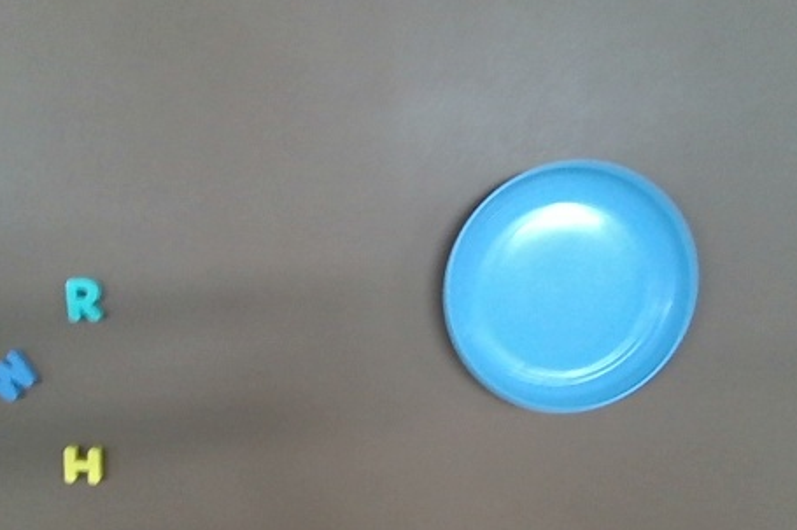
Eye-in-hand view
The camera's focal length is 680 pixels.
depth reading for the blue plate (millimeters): 547
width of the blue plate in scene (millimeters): 199
